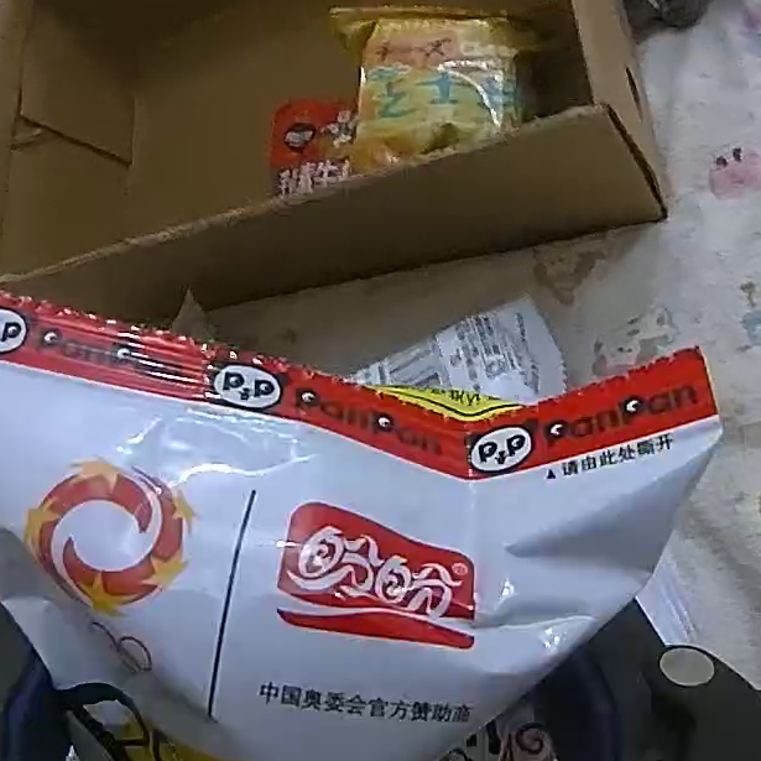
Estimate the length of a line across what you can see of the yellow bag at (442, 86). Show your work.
Real span ≈ 5.7 cm
Edge pixels: (356, 95), (519, 79)
Span in pixels = √((519 - 356)² + (95 - 79)²) = 164 px
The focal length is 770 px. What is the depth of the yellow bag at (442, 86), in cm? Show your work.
Distance from the camera = focal length · real span / span in pixels = 770 · 5.7 / 164 = 26.8 cm
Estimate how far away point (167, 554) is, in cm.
7.6
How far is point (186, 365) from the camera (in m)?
0.087
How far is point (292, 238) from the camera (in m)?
0.251
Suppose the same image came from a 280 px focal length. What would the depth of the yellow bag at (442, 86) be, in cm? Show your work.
Distance from the camera = focal length · real span / span in pixels = 280 · 5.7 / 164 = 9.7 cm
